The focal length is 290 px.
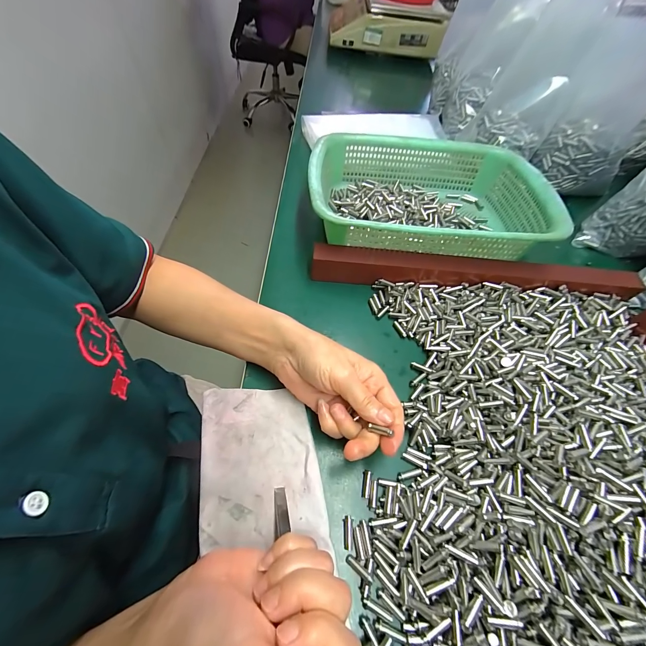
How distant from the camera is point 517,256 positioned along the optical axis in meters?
0.356

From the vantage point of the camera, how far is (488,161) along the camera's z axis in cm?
44.4

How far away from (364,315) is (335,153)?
10.52 inches

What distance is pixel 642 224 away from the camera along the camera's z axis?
39.2 centimetres

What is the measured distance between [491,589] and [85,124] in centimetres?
212.4

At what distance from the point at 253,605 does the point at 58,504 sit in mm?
110

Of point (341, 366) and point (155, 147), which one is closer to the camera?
point (341, 366)

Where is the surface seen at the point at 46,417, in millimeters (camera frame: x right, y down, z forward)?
(-139, 48, 148)

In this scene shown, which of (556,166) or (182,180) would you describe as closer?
(556,166)

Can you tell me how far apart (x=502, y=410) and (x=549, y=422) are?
0.038m

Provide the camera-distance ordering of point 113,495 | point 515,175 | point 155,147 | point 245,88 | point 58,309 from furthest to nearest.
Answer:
1. point 245,88
2. point 155,147
3. point 515,175
4. point 113,495
5. point 58,309

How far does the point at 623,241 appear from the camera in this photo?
16.53 inches

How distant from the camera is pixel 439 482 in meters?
0.238

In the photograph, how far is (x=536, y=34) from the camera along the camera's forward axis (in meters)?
0.404

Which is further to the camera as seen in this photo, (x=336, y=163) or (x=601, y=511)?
(x=336, y=163)

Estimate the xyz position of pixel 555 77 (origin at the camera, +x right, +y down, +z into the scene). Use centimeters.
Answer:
(33.6, -35.5, 42.6)

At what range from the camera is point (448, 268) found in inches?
13.45

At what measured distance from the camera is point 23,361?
14.3 centimetres

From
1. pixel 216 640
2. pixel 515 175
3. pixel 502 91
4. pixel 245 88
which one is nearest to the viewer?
pixel 216 640

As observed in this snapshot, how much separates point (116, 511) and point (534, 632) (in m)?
0.269

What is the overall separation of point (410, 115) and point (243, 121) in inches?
82.29

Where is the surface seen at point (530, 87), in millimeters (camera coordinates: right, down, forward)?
(311, -352, 442)

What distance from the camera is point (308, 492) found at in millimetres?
230
